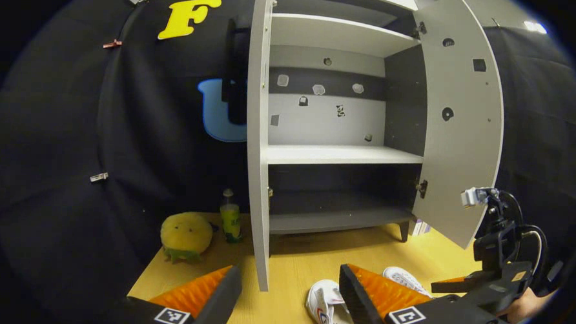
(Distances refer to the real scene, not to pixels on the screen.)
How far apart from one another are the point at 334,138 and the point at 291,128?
0.171 metres

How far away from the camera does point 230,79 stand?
77.6cm

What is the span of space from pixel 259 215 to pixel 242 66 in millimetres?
765

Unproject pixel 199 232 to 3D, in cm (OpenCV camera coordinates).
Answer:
(-26.2, 23.1, 53.4)

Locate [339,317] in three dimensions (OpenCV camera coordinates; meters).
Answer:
(0.106, 0.358, 0.295)

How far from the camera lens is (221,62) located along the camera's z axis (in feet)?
2.473

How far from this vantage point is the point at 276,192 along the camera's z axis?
2.478ft

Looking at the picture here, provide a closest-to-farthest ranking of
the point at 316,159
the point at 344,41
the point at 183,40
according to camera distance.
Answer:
the point at 316,159 < the point at 344,41 < the point at 183,40

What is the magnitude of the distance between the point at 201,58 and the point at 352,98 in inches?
26.08

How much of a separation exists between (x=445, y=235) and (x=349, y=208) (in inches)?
12.51

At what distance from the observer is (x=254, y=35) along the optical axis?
20.1cm

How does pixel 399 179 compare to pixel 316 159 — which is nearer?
pixel 316 159

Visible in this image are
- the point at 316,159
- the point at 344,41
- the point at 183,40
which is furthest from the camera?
the point at 183,40

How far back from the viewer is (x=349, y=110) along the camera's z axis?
29.38 inches

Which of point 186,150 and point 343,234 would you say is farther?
point 186,150

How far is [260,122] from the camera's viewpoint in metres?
0.233

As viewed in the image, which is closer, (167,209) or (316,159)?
(316,159)

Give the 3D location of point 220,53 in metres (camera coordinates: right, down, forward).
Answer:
(-0.289, -0.537, 0.743)

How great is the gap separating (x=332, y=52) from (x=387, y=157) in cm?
50.9

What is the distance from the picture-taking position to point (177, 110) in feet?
2.502

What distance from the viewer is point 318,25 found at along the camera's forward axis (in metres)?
0.481

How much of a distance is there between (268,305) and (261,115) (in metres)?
0.441

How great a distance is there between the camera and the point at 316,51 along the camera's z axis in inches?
26.68
